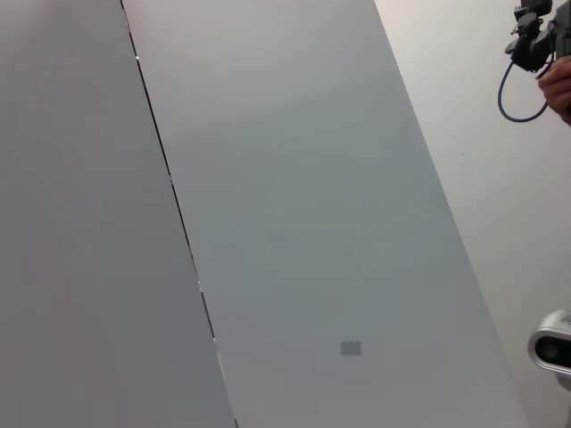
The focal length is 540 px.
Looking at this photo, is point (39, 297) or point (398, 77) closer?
point (39, 297)

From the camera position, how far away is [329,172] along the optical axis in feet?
2.789

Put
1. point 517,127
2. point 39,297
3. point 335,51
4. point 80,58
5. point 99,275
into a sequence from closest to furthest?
1. point 39,297
2. point 99,275
3. point 80,58
4. point 335,51
5. point 517,127

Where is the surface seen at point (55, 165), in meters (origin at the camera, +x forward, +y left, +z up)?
(0.653, 0.267, 0.061)

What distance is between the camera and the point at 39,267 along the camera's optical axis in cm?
57.8

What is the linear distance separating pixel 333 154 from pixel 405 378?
1.157 ft

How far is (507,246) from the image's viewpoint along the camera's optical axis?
1436mm

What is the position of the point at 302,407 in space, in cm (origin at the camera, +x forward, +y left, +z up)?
(82.7, -3.5, -28.9)

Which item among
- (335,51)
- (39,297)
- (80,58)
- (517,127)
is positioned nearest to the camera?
(39,297)

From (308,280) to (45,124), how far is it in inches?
16.90

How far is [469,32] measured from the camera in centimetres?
149.3

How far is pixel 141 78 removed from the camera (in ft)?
3.042

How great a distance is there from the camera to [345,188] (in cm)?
84.2

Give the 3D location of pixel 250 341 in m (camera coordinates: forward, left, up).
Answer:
(0.853, 0.046, -0.196)

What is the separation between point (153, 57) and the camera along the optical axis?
3.047 feet

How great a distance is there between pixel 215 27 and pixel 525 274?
1.013 metres

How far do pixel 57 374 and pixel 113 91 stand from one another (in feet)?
1.471

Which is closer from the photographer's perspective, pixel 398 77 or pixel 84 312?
pixel 84 312

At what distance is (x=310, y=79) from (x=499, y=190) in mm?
810

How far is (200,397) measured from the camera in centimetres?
78.3

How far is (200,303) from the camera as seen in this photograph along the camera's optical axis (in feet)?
2.843

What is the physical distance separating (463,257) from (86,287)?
20.49 inches
